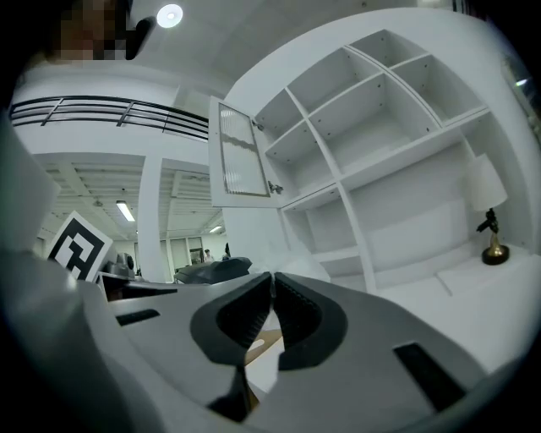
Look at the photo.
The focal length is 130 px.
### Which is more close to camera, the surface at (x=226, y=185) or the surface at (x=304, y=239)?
surface at (x=226, y=185)

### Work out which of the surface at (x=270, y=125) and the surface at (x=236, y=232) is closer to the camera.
surface at (x=270, y=125)

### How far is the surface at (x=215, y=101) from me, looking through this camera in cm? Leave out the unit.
53.8

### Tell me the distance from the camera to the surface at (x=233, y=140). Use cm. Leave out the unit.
53.1

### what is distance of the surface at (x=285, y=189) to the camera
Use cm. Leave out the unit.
69.0

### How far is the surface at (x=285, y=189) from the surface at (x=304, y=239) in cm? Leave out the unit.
29.2

